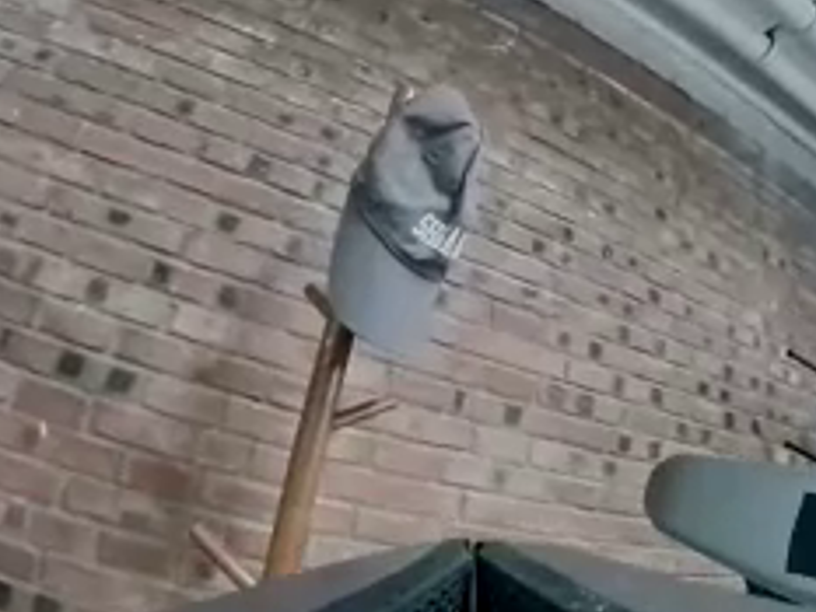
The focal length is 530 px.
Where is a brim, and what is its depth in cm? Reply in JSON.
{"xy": [379, 295], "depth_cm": 44.9}
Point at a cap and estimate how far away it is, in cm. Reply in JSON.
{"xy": [404, 222], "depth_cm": 44.8}
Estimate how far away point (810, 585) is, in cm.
9.5
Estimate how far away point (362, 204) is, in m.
0.450
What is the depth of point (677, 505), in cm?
12.7
